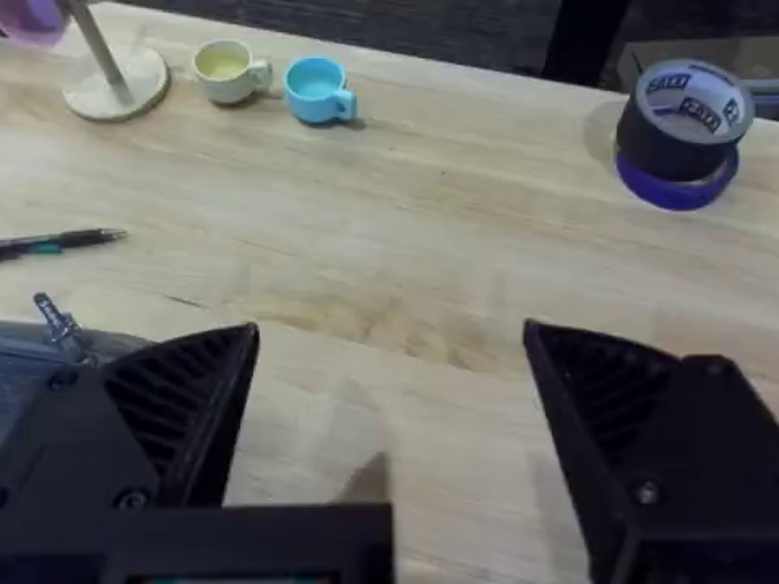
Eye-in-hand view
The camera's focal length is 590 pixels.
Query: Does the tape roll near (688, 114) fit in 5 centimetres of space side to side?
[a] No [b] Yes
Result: a
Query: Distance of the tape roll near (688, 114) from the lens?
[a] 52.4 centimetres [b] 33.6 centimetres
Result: a
